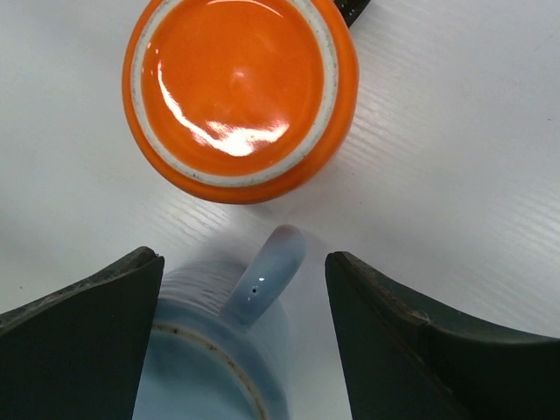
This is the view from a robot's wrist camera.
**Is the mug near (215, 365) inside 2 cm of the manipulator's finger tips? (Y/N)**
N

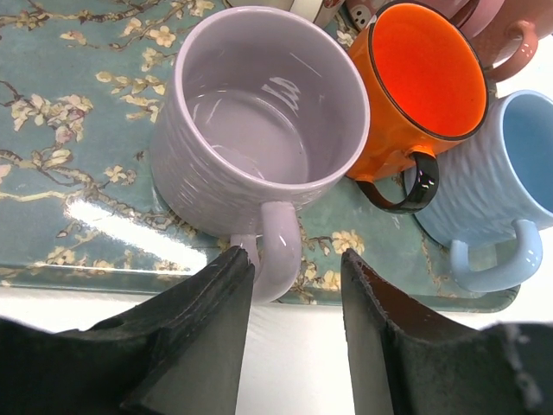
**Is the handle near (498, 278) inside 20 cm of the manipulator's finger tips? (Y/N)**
Y

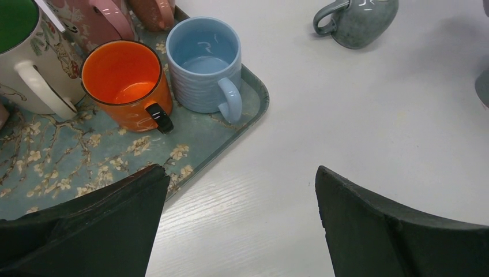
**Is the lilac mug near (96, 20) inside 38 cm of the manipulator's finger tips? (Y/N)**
Y

